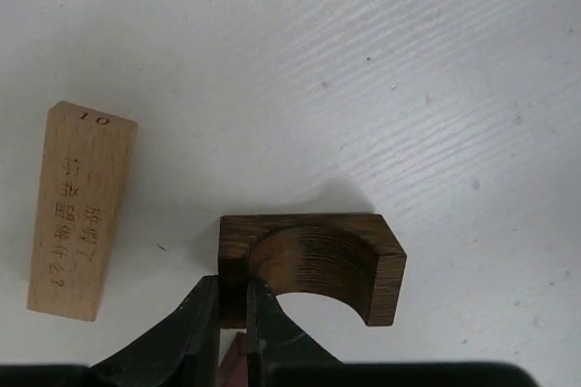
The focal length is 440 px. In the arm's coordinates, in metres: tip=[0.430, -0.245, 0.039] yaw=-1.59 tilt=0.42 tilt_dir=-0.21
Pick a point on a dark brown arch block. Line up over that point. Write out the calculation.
Dark brown arch block: pixel (320, 268)
Where the gripper would land: (229, 254)
Gap right in the picture ≈ 0.032 m
Gap up in the picture ≈ -0.001 m
Picture right, in the arm's axes = (cos(yaw), sin(yaw)) = (cos(-1.59), sin(-1.59)) = (-0.019, -1.000)
Picture up, in the arm's axes = (-sin(yaw), cos(yaw)) = (1.000, -0.019)
Move = gap right · picture right + gap up · picture up = 0.032 · (-0.019, -1.000) + (-0.001) · (1.000, -0.019) = (-0.002, -0.032) m
Target = tip + move = (0.430, -0.245) + (-0.002, -0.032) = (0.428, -0.277) m
Distance to move = √((-0.002)² + (-0.032)²) = 0.032 m
Lined up before moving (within 0.02 m)? 0.032 ≥ 0.02, so no
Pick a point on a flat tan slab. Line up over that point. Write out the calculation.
Flat tan slab: pixel (81, 226)
Where the gripper would land: (229, 254)
Gap right in the picture ≈ -0.048 m
Gap up in the picture ≈ 0.021 m
Picture right, in the arm's axes = (cos(yaw), sin(yaw)) = (cos(-1.59), sin(-1.59)) = (-0.019, -1.000)
Picture up, in the arm's axes = (-sin(yaw), cos(yaw)) = (1.000, -0.019)
Move = gap right · picture right + gap up · picture up = -0.048 · (-0.019, -1.000) + 0.021 · (1.000, -0.019) = (0.022, 0.048) m
Target = tip + move = (0.430, -0.245) + (0.022, 0.048) = (0.452, -0.197) m
Distance to move = √(0.022² + 0.048²) = 0.053 m
Lined up before moving (within 0.02 m)? 0.053 ≥ 0.02, so no
